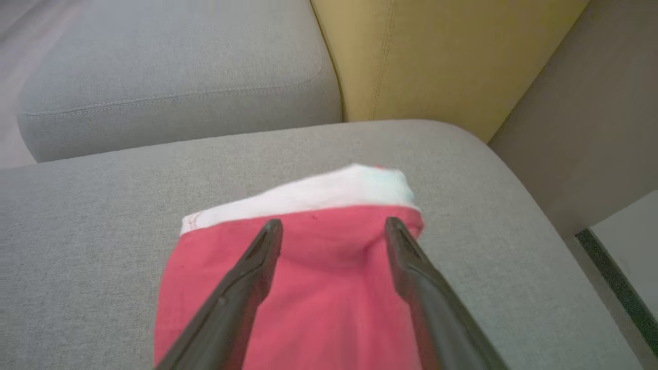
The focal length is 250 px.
checking depth order, the point at (601,351) or the point at (380,81) nearer the camera? Format: JSON
Answer:
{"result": "point at (601,351)"}
how far away is the point at (167,125) from the camera in this shot
[centimeters] Format: JSON
Answer:
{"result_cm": 40.8}
Estimate the true distance between the point at (71,243) and the point at (162,217). [centimeters] Format: JSON
Answer:
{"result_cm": 7.5}
How much distance separates the camera from the point at (199,160), in centimeters? Format: JSON
Answer:
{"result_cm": 27.3}
Camera distance of the point at (162,217), in centimeters? Format: JSON
Answer:
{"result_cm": 22.2}
